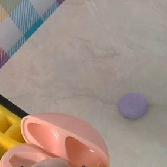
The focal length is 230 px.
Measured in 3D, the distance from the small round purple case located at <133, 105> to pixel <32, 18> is 521mm.
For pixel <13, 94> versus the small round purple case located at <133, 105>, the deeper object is pixel <13, 94>.
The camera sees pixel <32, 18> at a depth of 785mm.
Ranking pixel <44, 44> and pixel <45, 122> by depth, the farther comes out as pixel <44, 44>.
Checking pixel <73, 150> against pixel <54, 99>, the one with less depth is pixel <73, 150>.
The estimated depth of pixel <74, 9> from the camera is 719mm.
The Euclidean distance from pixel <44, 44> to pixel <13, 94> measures 176mm.
